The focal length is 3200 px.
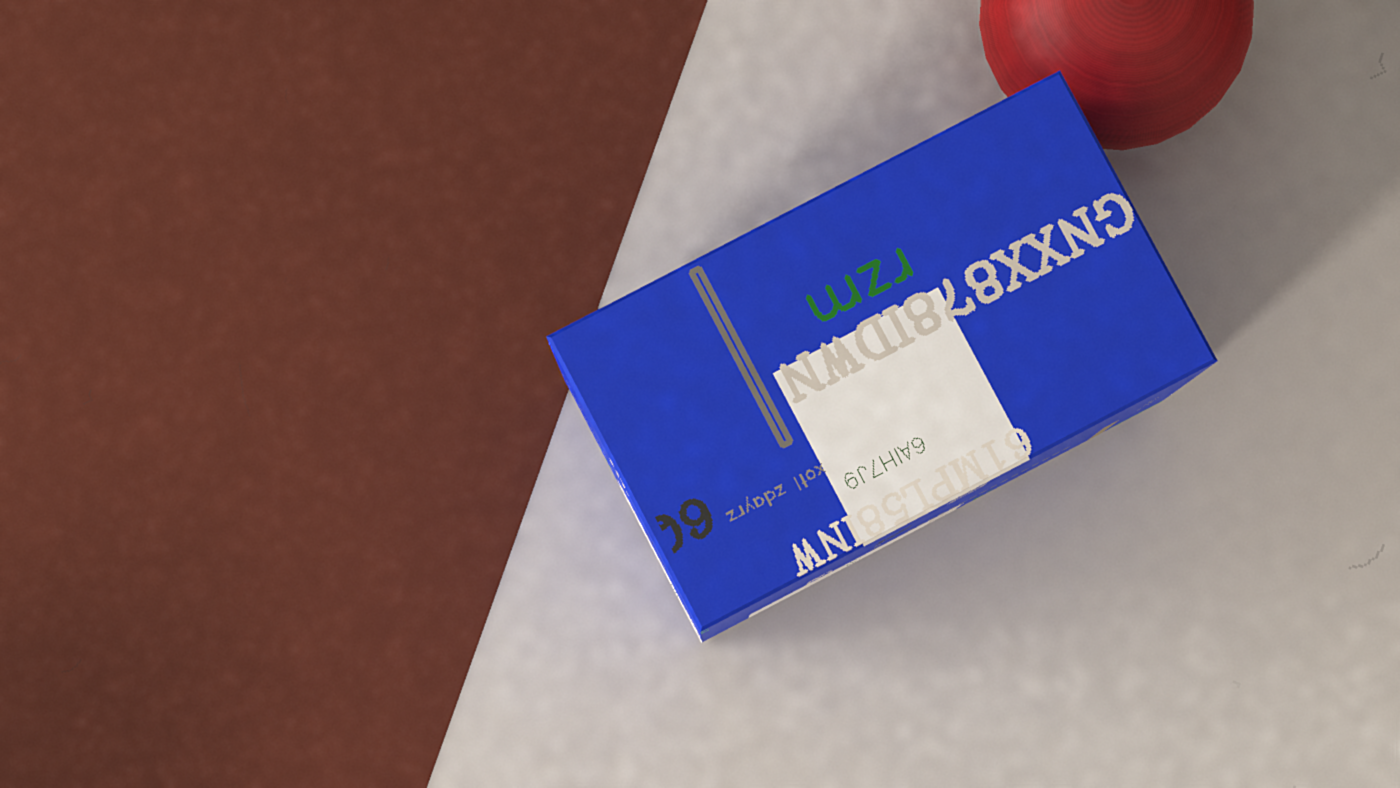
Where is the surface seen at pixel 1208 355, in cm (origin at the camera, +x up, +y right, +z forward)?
(0.8, 10.7, 67.2)

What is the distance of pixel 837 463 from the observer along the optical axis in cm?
67.0

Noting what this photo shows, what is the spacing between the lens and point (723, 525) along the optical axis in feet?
2.194

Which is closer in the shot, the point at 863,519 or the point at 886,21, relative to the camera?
the point at 863,519

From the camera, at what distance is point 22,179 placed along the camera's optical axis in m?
0.764

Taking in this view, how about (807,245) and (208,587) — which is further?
(208,587)

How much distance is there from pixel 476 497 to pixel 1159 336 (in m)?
0.175

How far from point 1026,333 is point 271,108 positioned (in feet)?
0.665

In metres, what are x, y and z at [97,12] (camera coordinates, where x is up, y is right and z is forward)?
(0.092, -0.145, 0.768)

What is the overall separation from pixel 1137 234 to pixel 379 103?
0.641ft

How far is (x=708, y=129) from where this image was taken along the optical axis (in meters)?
0.765

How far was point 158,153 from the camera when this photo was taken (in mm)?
765

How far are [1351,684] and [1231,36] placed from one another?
6.12 inches

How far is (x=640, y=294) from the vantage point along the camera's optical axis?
674 mm

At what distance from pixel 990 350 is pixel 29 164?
0.244 metres

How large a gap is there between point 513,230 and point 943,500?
147mm

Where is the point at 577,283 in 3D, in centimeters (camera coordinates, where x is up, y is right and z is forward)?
(2.6, -2.9, 76.1)

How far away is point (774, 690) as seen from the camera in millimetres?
751

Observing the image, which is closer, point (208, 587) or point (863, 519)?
point (863, 519)

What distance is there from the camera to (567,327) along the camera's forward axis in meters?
0.673

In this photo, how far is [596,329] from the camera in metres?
0.673
